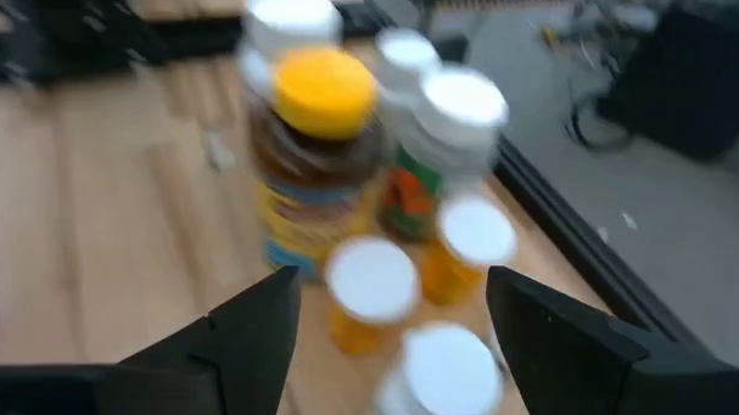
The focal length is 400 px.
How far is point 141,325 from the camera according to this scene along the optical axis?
0.27 meters

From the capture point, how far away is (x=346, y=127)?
7.08 inches

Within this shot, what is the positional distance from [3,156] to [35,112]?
6.2cm

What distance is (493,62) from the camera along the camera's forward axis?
7.077 ft

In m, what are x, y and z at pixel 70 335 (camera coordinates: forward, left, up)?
(0.259, 0.203, -0.087)

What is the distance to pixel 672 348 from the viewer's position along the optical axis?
6.3 centimetres

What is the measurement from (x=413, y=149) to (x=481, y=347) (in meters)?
0.12

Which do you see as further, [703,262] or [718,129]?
[718,129]

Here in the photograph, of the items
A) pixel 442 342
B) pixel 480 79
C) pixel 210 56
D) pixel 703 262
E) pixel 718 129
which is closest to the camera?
pixel 442 342

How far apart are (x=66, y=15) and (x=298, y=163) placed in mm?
371

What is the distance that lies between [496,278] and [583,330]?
33 millimetres

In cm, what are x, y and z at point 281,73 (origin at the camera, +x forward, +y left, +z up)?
(17.8, 4.0, 6.0)

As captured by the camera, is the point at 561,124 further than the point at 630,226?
Yes

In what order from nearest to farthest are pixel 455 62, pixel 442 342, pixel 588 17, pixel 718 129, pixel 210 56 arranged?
pixel 442 342 < pixel 210 56 < pixel 455 62 < pixel 718 129 < pixel 588 17

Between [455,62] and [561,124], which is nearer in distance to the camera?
[455,62]

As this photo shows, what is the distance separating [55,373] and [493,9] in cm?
302.2

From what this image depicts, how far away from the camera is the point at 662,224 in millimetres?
1524

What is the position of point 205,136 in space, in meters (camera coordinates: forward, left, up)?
(0.395, 0.166, 0.071)

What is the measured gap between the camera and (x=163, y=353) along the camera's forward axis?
0.194 feet

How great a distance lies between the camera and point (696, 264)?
1.42 metres

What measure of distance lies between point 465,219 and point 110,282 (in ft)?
0.85

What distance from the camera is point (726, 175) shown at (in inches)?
70.75

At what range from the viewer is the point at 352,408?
21.9 cm
